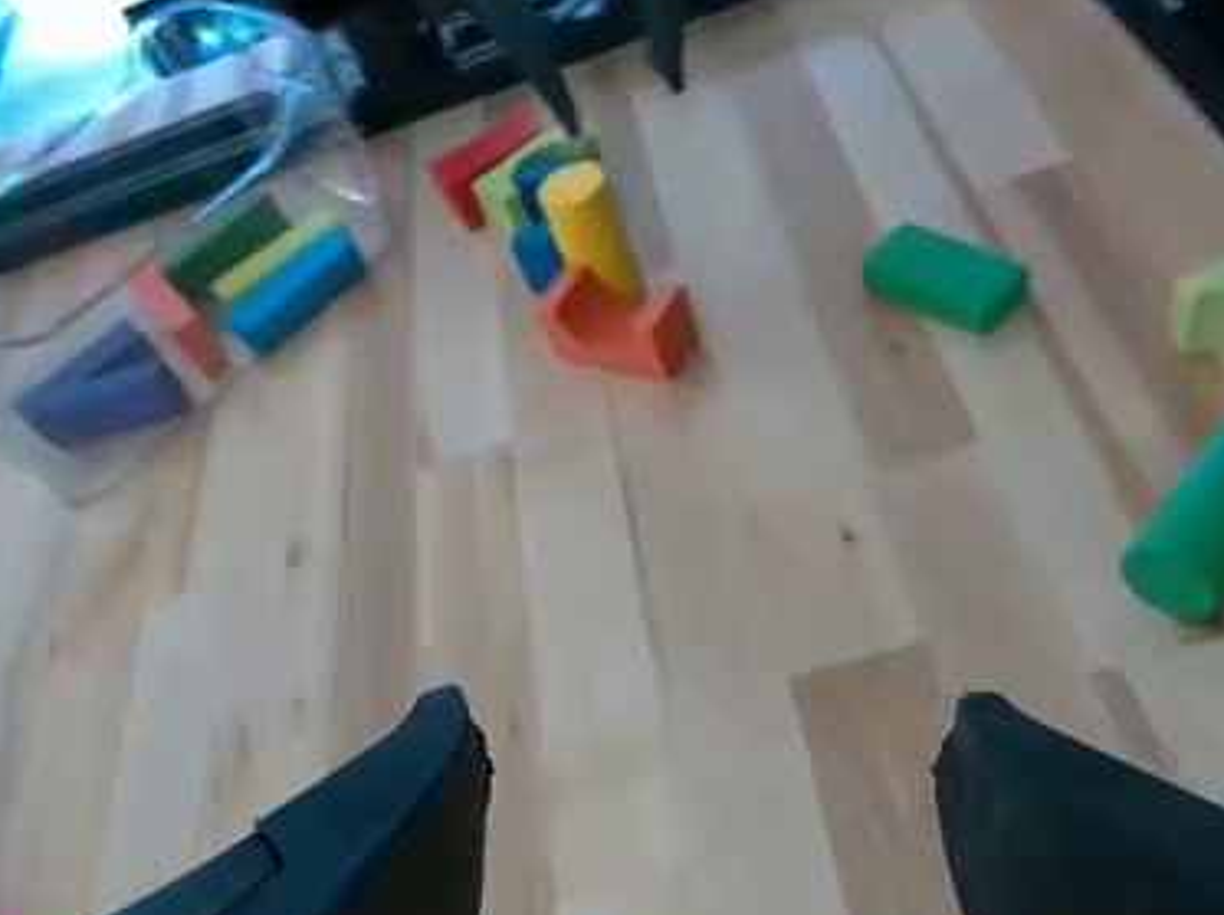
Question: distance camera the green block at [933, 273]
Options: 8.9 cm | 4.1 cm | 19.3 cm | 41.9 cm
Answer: 41.9 cm

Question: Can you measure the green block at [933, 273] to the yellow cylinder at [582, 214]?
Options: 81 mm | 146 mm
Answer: 146 mm

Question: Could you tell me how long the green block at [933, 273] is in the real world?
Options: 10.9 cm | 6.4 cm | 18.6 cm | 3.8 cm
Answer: 6.4 cm

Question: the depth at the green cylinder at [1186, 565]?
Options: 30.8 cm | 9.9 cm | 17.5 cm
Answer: 30.8 cm

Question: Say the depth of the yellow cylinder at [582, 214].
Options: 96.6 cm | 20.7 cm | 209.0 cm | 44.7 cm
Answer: 44.7 cm

